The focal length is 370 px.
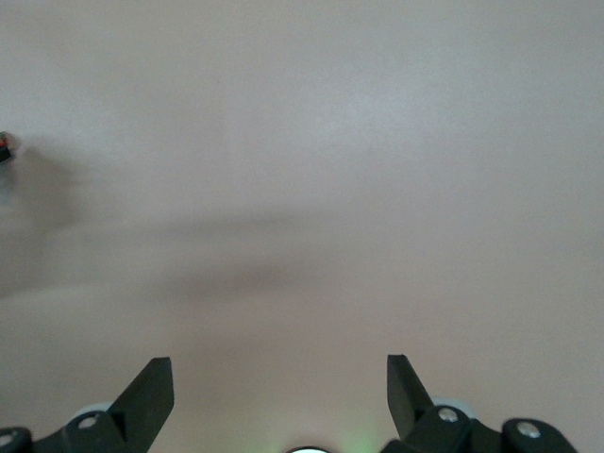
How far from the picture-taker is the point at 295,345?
65.9cm

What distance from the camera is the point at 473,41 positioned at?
0.546 m

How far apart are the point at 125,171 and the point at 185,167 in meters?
0.101

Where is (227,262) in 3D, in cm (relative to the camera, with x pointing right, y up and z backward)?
(-13.2, -6.0, -63.1)

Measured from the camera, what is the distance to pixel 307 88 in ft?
1.861

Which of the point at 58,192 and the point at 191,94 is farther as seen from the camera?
the point at 58,192

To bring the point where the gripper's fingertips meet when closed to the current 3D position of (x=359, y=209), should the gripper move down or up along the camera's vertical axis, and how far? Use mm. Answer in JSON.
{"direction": "up", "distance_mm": 91}

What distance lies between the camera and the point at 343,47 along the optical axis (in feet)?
1.815

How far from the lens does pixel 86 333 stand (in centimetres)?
66.5

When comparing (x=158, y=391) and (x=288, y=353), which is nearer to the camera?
(x=158, y=391)

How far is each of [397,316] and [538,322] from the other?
0.809 feet

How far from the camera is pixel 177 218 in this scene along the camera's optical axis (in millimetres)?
617

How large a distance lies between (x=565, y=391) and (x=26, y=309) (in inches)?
39.13

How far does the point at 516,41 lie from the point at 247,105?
41.9cm

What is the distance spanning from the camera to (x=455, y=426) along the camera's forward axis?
0.325 feet

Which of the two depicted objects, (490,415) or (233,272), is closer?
(233,272)

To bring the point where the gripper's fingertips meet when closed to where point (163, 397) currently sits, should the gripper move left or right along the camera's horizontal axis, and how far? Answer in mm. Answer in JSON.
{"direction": "left", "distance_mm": 44}

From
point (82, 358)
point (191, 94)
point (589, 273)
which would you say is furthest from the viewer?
point (82, 358)

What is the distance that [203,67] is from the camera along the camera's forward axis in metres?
0.566

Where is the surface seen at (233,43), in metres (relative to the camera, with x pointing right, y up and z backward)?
(-0.109, 0.283, -0.557)

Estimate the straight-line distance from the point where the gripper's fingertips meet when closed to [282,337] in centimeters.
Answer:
51.2

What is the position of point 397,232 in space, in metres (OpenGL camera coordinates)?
(0.156, -0.008, -0.610)

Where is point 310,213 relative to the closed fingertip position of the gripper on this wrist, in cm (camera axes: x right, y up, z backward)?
(2.2, 8.3, -44.5)

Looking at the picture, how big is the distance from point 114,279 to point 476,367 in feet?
2.190

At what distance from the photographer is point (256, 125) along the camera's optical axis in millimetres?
581

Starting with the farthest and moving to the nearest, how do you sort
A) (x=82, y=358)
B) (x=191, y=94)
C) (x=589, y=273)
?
(x=82, y=358), (x=589, y=273), (x=191, y=94)

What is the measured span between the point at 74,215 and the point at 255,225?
313 mm
